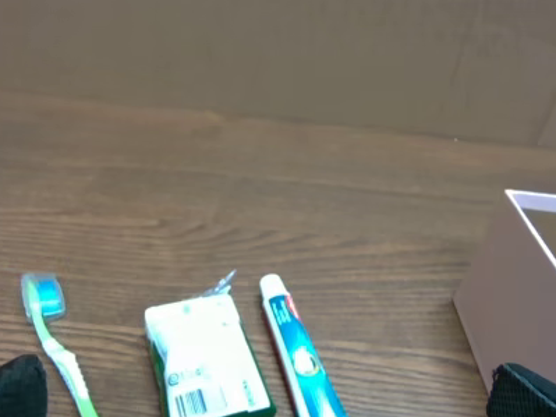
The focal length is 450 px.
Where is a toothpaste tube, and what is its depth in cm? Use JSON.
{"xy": [312, 393], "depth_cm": 25.6}
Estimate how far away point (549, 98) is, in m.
0.581
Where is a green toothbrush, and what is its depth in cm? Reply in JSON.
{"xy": [42, 293], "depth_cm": 30.1}
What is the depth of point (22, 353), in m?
0.274
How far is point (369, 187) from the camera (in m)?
0.484
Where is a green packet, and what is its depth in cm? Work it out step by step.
Position in the image: (219, 410)
Edge pixels: (158, 382), (256, 362)
Span in pixels = √((256 − 158)² + (382 − 362)²) = 100 px
Physical span ≈ 5.4 cm
Distance from the camera = focal length × physical span / span in pixels = 450 × 5.4 / 100 = 24.3 cm
